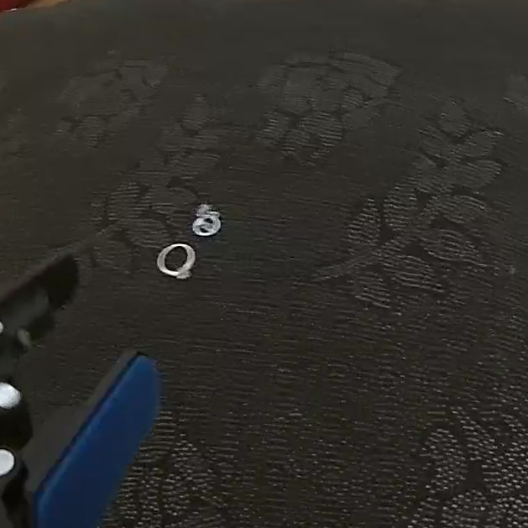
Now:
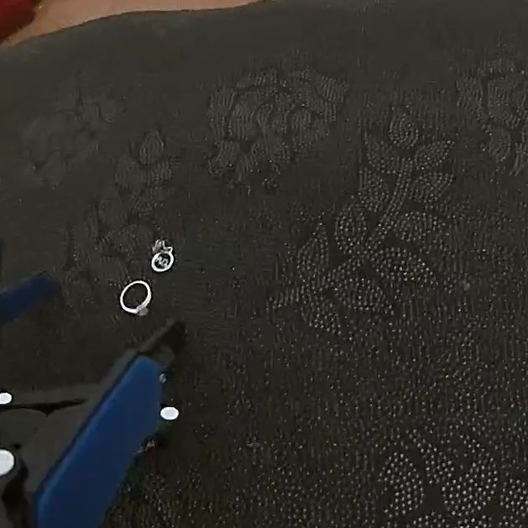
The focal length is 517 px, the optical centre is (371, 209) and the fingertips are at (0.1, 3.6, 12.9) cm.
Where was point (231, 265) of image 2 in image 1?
[278, 234]
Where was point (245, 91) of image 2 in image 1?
[296, 67]
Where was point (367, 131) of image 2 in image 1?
[418, 116]
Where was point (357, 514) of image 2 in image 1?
[398, 488]
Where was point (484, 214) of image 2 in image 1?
out of view
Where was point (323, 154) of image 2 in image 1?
[374, 134]
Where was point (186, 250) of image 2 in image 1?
[232, 216]
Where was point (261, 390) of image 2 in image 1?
[305, 361]
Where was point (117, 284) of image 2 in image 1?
[156, 246]
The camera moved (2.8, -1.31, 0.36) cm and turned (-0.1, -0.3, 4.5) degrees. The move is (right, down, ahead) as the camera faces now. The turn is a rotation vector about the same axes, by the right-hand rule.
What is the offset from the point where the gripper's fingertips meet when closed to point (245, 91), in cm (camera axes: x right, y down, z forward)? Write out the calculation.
In image 1: (296, 67)
Lens distortion: small
Without the rotation = (296, 67) rotated by (0.1, 0.3, -4.5) degrees = (288, 72)
Disparity in x = 288 - 245 = 43 px
Pixels from centre = 288 - 371 = -83 px
Depth = (focal length * move right - pixels from centre * move ahead) / disparity = (517 * 2.8 - (-83) * 0.36) / 43 = (1447.6 - (-29.88)) / 43 = 1477.48 / 43 = 34.4 cm
Right of the camera ≈ -8.8 cm
Down from the camera ≈ -8.2 cm
Offset = (right, down, depth) - fingertips = (-8.8, -8.2, 34.4) - (0.1, 3.6, 12.9) = (-8.9, -11.8, 21.5) cm
Would the fingertips close on that exact spot? no
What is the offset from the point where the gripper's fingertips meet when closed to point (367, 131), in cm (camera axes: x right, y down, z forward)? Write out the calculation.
In image 1: (418, 116)
Lens distortion: small
Without the rotation = (418, 116) rotated by (0.1, 0.3, -4.5) degrees = (413, 112)
Disparity in x = 413 - 367 = 46 px
Pixels from centre = 413 - 371 = 42 px
Depth = (focal length * move right - pixels from centre * move ahead) / disparity = (517 * 2.8 - 42 * 0.36) / 46 = (1447.6 - 15.12) / 46 = 1432.48 / 46 = 31.1 cm
Right of the camera = (x - centre x) * depth / focal length = (367 - 371) * 31.1 / 517 = -0.2 cm
Down from the camera = (y - centre y) * depth / focal length = (131 - 209) * 31.1 / 517 = -4.7 cm
Offset = (right, down, depth) - fingertips = (-0.2, -4.7, 31.1) - (0.1, 3.6, 12.9) = (-0.3, -8.3, 18.2) cm
Would the fingertips close on that exact spot? no
